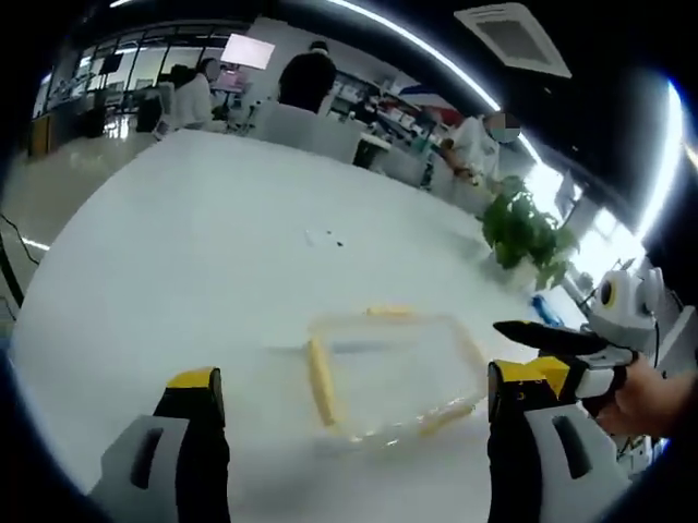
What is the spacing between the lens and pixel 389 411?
0.196 metres

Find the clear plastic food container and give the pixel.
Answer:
(395,376)

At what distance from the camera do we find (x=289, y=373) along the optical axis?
191mm

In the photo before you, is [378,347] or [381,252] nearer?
[378,347]

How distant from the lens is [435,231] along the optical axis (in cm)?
68.2

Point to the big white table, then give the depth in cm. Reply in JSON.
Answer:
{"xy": [196, 251], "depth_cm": 24.8}

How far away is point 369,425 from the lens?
17.7 centimetres

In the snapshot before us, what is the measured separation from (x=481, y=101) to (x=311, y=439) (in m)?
5.629

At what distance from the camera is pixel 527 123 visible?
125.74 inches

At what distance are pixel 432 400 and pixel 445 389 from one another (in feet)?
0.097

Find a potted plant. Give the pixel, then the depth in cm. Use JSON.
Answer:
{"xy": [529, 231], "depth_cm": 50.7}

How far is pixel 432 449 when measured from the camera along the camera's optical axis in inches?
6.66

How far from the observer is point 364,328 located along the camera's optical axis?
274mm

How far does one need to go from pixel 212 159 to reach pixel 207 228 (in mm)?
313

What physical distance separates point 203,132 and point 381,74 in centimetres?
485.2

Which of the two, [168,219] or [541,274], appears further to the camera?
[541,274]

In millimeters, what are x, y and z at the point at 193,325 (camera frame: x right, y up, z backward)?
(-159, -63, -179)

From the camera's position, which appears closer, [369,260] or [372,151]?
[369,260]

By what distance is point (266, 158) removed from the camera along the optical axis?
1.955ft

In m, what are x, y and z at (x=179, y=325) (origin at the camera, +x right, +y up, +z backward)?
(-0.172, -0.063, -0.170)

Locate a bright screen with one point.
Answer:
[250,51]
